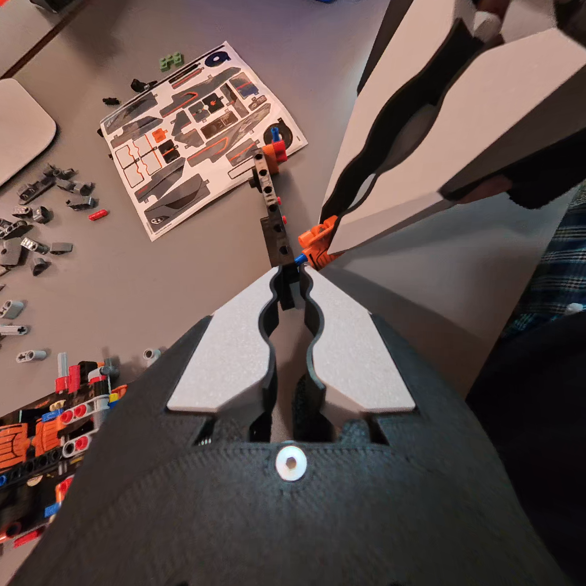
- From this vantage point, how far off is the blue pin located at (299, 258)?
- approx. 140 millimeters
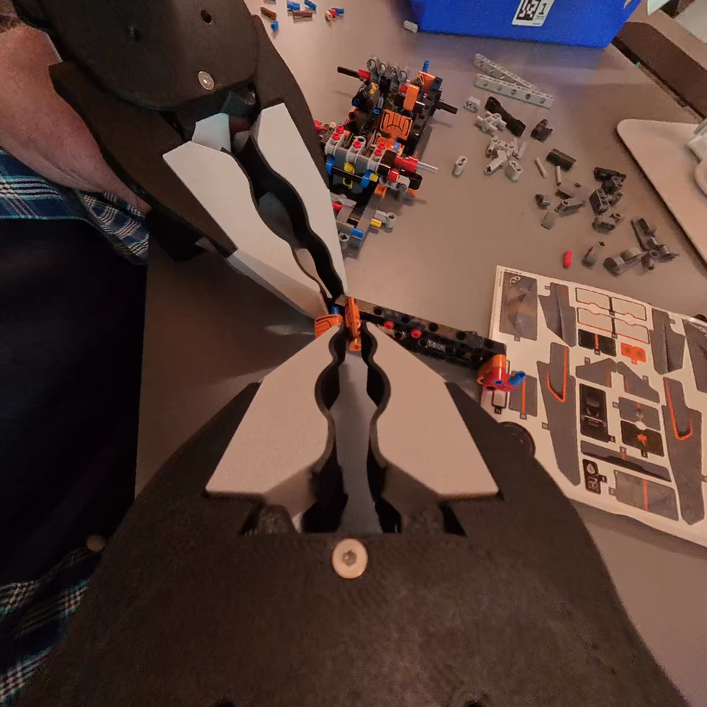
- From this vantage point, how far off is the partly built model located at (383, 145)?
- approx. 213 millimeters
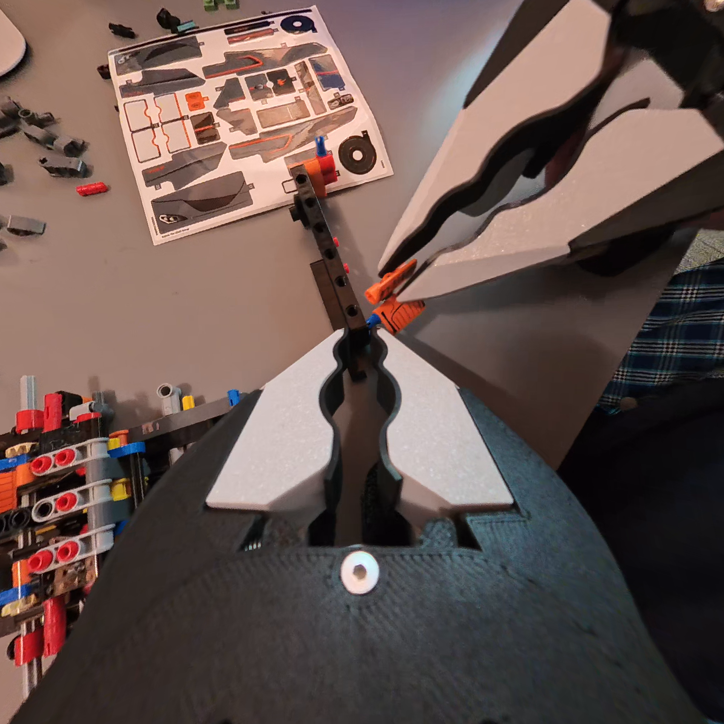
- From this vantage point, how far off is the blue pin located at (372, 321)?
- approx. 142 millimeters
